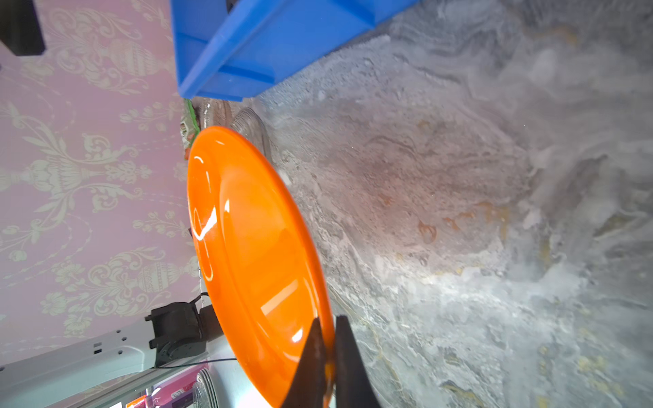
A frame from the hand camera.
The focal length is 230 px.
The surface at 158,383 appears at a camera distance of 67.8cm.
The Euclidean distance from the surface at 106,72 to the surface at 541,213 measures 85.1cm.
Between the surface at 87,280 and the surface at 541,213, the nearer to the camera turns out to be the surface at 541,213.
The distance from the camera to the surface at 405,80 is 17.5cm.
Of the surface at 64,51 and the surface at 392,64, the camera is closer to the surface at 392,64.
The surface at 87,280 lies at a distance from the surface at 392,64 of about 80.6cm.
In this image, the depth of the surface at 106,72 is roughly 56.6cm.
